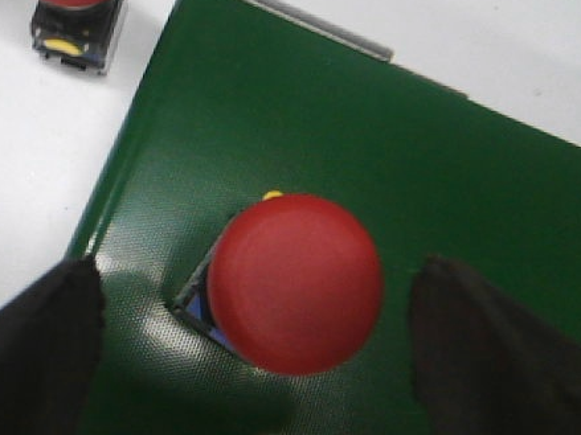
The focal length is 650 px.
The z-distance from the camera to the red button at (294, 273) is 124 mm.
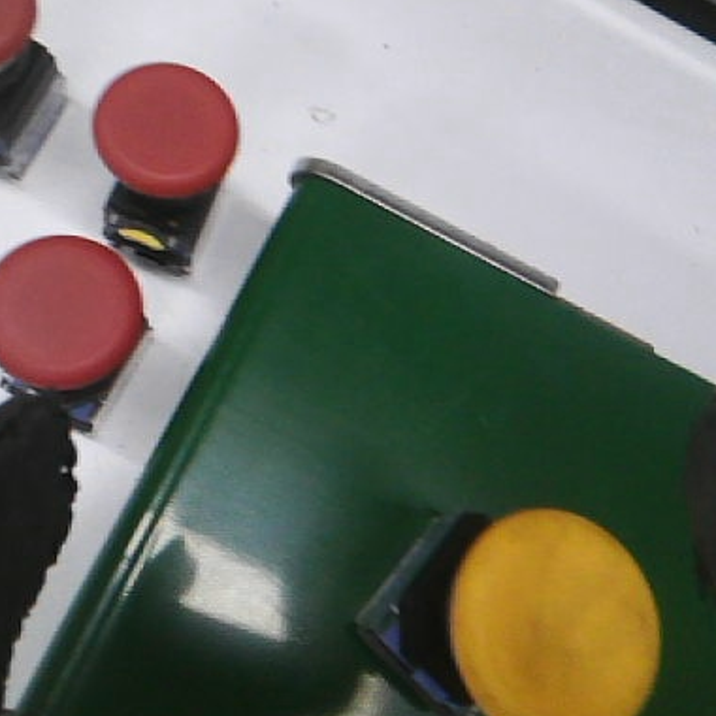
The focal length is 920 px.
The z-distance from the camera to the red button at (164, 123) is 245 mm.
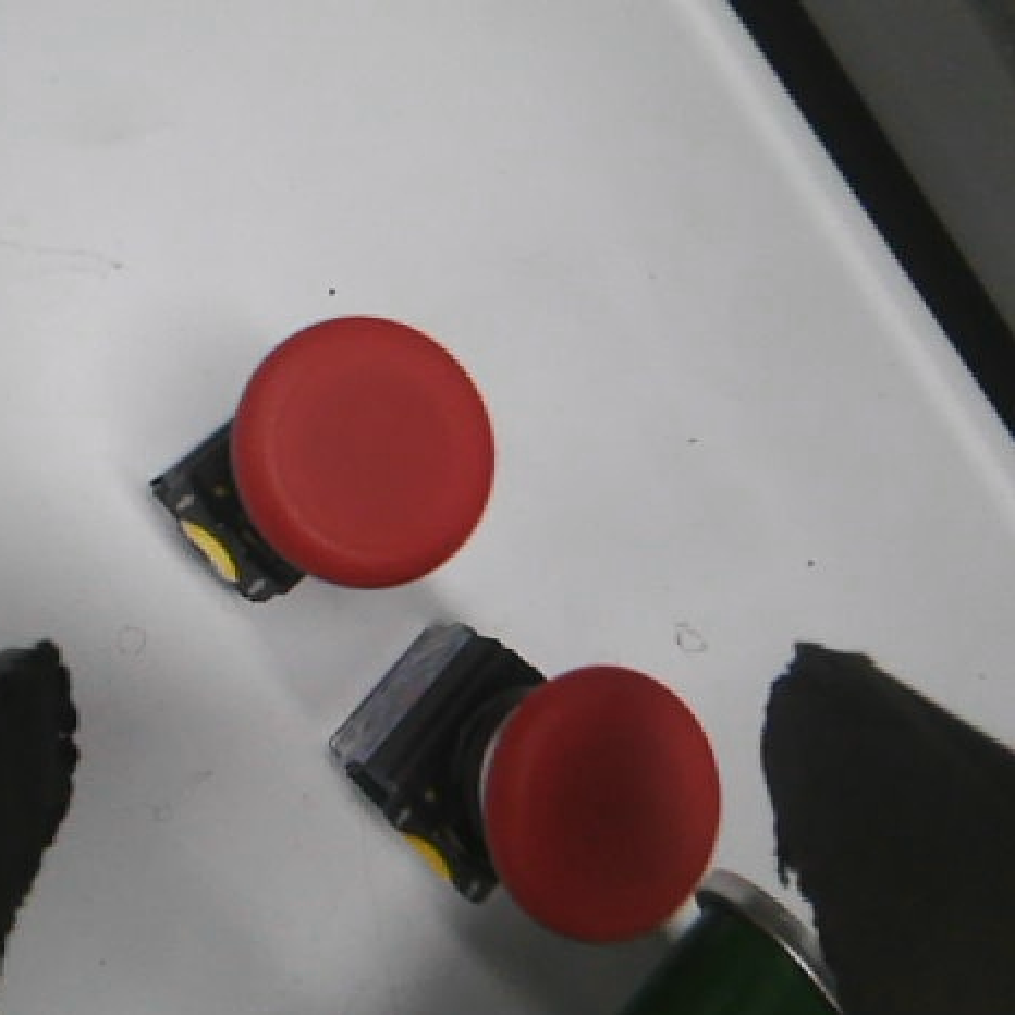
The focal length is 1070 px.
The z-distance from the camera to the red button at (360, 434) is 149 mm.
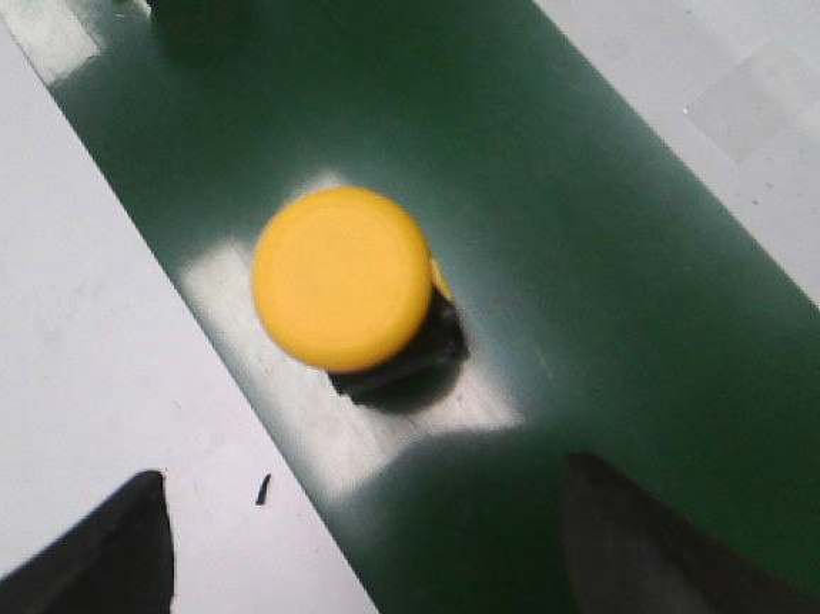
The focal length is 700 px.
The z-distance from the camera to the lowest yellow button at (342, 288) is 114 mm.
